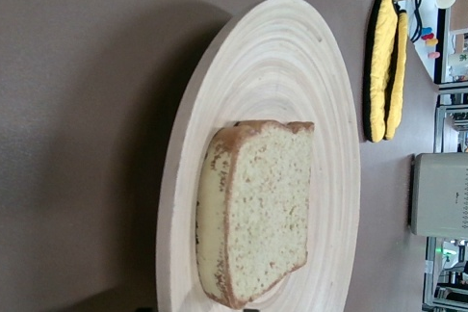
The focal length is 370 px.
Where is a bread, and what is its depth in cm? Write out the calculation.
Location: (252, 202)
Opposite edges: (248, 301), (257, 121)
Size in pixels = √((257 − 248)² + (301 − 121)²) = 180 px
True size ≈ 10.3 cm
Depth = focal length × true size / size in pixels = 370 × 10.3 / 180 = 21.2 cm
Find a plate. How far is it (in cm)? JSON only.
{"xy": [272, 65], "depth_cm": 24.4}
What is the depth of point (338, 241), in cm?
38.1
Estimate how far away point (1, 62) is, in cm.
13.4
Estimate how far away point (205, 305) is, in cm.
20.8
